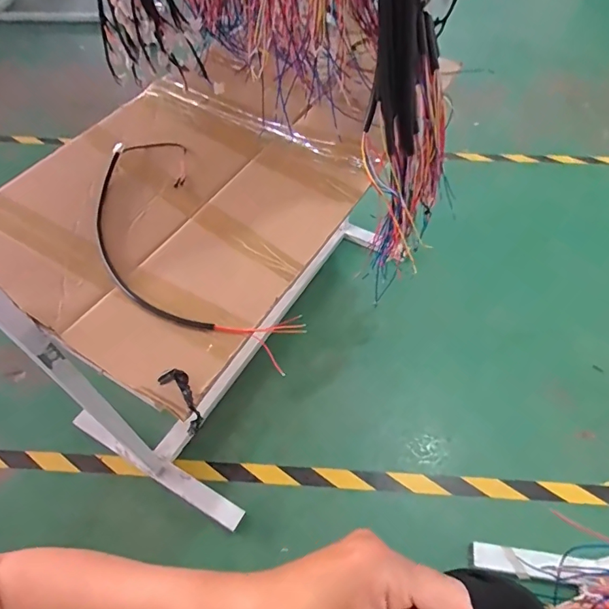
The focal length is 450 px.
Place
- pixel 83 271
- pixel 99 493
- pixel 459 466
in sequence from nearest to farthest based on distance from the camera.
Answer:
1. pixel 83 271
2. pixel 99 493
3. pixel 459 466

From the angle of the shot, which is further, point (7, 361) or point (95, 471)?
point (7, 361)

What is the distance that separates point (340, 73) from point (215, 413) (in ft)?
2.646

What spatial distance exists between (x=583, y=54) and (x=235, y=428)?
6.940 feet

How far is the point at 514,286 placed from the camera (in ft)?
3.831

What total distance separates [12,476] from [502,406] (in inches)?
46.31

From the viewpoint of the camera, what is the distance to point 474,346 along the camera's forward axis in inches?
46.07

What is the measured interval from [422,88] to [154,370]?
633 millimetres

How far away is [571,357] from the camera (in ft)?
3.695

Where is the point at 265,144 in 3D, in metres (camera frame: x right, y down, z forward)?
(-0.066, -0.272, 0.761)

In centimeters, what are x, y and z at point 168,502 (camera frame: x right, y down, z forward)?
(-30.5, 44.2, 99.9)

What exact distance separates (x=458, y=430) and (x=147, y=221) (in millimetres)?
892

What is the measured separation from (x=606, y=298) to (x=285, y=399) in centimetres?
86.6

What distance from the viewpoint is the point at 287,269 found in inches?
24.07

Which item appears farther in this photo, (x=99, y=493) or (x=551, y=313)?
(x=551, y=313)

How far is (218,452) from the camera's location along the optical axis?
104.8cm

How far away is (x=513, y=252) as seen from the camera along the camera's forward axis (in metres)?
1.184

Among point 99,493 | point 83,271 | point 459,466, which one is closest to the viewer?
point 83,271

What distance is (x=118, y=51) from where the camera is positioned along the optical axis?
70.5 cm

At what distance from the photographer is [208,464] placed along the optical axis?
103.9 cm

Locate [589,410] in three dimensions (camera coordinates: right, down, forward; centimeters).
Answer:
(69.0, 25.6, 108.3)

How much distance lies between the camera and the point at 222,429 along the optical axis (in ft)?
3.543

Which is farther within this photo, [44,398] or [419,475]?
[44,398]
